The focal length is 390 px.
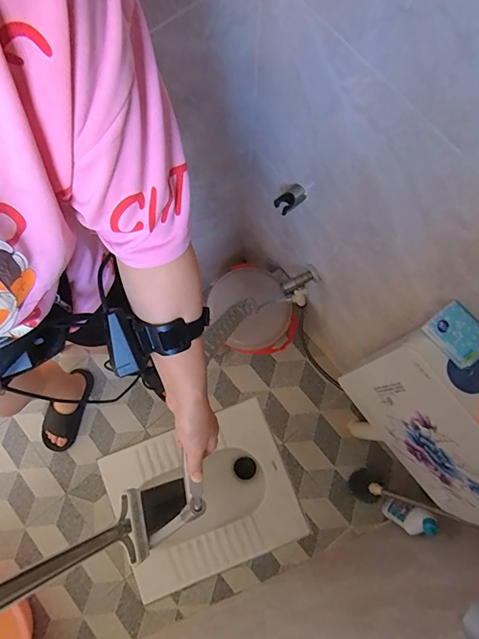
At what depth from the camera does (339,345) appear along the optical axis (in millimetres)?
1019

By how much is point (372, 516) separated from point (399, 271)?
2.588 ft

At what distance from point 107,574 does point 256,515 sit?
17.25 inches

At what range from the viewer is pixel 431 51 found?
0.34 metres

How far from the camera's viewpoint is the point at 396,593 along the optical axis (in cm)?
75.6

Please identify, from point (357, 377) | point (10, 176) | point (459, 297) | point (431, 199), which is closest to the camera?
point (10, 176)

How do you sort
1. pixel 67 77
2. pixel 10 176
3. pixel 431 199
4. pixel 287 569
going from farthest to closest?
pixel 287 569, pixel 431 199, pixel 10 176, pixel 67 77

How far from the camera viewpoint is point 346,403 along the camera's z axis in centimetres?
113.0

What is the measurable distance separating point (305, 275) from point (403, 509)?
0.66m

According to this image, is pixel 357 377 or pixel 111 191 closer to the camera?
pixel 111 191

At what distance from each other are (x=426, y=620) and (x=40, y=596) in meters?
0.97

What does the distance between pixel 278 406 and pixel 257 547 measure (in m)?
0.39

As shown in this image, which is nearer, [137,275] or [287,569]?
[137,275]

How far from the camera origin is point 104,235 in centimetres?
34.9

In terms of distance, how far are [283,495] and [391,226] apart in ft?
2.74

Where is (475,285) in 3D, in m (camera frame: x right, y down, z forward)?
(0.288, -0.041, 0.481)

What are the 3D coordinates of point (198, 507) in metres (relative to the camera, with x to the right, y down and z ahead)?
(-0.050, 0.228, 0.457)

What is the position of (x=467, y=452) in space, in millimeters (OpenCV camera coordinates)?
(330, 194, 561)

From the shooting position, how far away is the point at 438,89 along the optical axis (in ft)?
1.18

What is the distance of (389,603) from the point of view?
0.74 m

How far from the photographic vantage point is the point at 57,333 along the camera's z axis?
0.47 m

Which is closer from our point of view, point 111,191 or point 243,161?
point 111,191

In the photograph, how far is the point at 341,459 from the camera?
1089 millimetres
